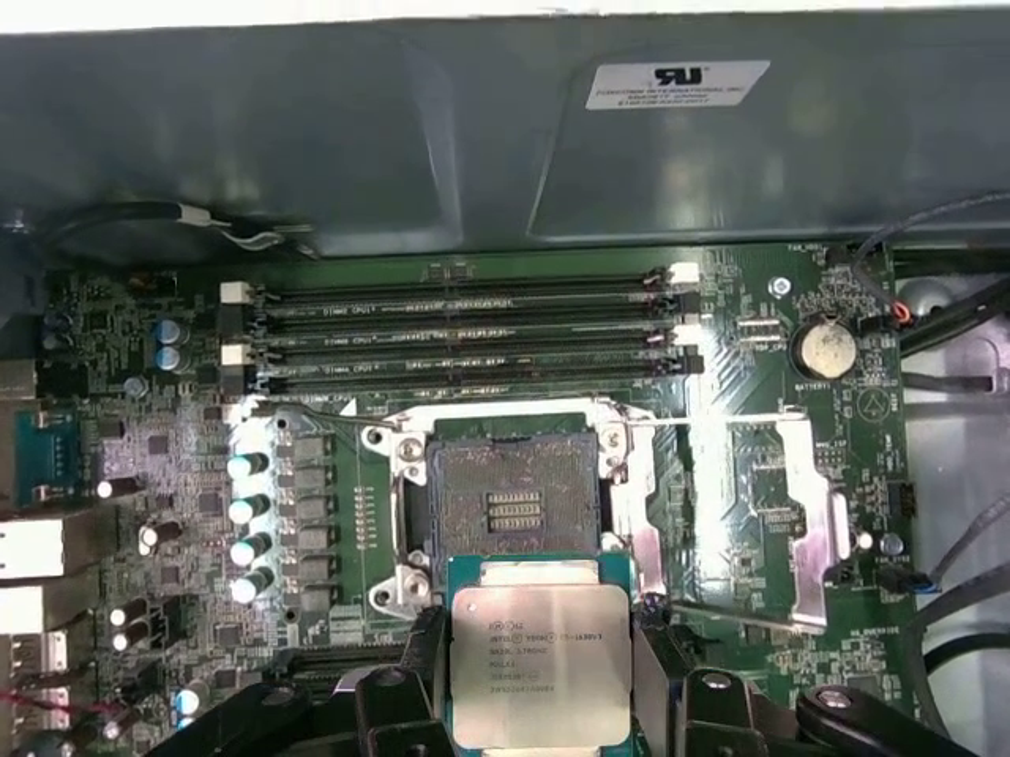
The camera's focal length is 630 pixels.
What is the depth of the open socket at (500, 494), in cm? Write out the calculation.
Physical span ≈ 6.8 cm
Opposite edges: (406, 514), (597, 474)
Span in pixels = √((597 − 406)² + (514 − 474)²) = 195 px
Distance from the camera = focal length × physical span ÷ span in pixels = 630 × 6.8 ÷ 195 = 22.0 cm
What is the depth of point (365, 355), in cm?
21.9
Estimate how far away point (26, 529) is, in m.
0.185
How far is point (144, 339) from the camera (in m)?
0.218
